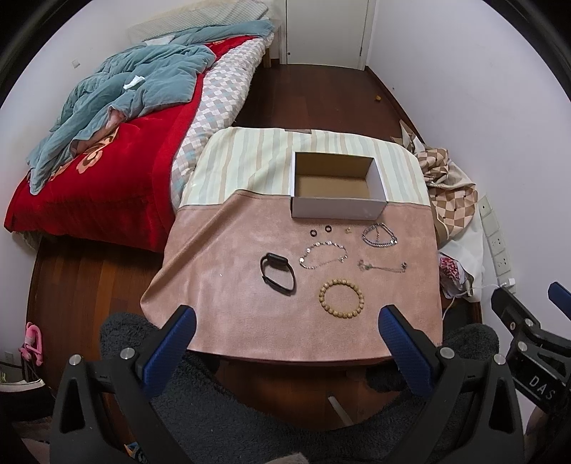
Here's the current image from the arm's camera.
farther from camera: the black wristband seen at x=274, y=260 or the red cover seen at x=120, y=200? The red cover is the more distant one.
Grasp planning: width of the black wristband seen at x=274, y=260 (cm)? Around 6cm, I'd say.
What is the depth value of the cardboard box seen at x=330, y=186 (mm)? Depth: 464mm.
